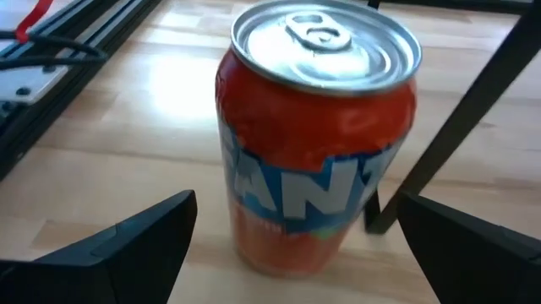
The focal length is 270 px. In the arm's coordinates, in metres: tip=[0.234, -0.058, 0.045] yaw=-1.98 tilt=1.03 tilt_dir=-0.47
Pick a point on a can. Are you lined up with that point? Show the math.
Can: at (317, 134)
Where the gripper would land, going straight down: (298, 202)
Error right in the picture ≈ -0.001 m
Error up in the picture ≈ -0.003 m
Picture right, in the arm's axes = (cos(yaw), sin(yaw)) = (cos(-1.98), sin(-1.98)) = (-0.398, -0.917)
Picture up, in the arm's axes = (-sin(yaw), cos(yaw)) = (0.917, -0.398)
Move = error right × picture right + error up × picture up = -0.001 × (-0.398, -0.917) + (-0.003) × (0.917, -0.398) = (-0.002, 0.002) m
Target = tip + move = (0.234, -0.058) + (-0.002, 0.002) = (0.232, -0.056) m
Length of the move = √((-0.002)² + 0.002²) = 0.003 m
Lined up (within 0.02 m)? 0.003 < 0.02, so yes
